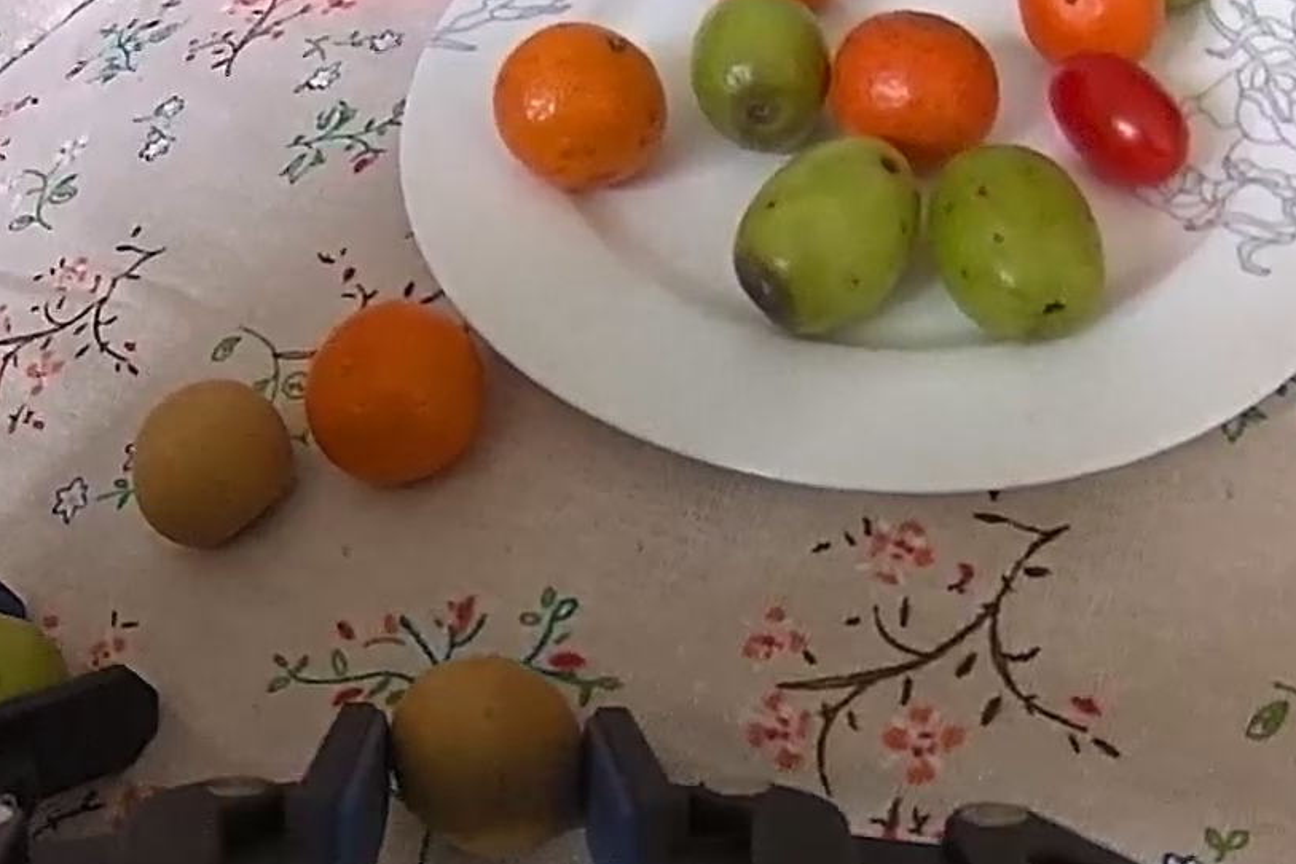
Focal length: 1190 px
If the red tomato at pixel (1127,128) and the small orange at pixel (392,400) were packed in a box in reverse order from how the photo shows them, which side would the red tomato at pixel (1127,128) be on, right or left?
Left.

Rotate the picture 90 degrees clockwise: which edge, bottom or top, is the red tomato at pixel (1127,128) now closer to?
Bottom.

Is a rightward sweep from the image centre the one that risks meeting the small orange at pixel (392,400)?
No.

